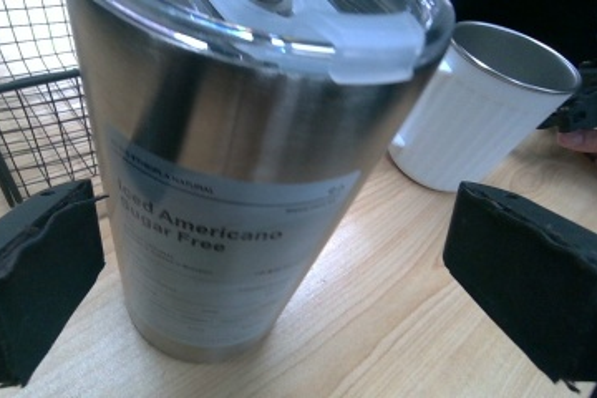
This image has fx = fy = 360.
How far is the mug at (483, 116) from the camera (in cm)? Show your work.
True size ≈ 12.4 cm
Endpoints: (443, 191), (527, 37)
Size in the image = √((527 − 443)² + (191 − 37)²) = 175 px
Depth = focal length × true size ÷ size in the image = 360 × 12.4 ÷ 175 = 25.5 cm
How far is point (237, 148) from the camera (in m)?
0.069
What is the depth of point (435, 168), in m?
0.273
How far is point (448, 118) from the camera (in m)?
0.247
